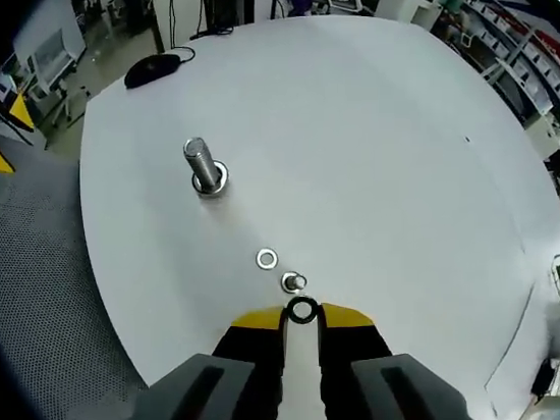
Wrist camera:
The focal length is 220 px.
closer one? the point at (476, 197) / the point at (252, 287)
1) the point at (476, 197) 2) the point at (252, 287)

2

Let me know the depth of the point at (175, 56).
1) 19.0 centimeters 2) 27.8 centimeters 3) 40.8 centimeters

2

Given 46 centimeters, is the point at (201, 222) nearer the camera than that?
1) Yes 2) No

1

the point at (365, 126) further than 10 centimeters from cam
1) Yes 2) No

1

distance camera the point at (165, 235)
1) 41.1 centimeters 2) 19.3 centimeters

2

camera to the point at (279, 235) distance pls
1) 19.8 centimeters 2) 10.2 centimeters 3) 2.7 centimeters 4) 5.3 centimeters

1

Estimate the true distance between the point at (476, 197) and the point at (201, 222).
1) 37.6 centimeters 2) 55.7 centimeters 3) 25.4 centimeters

1

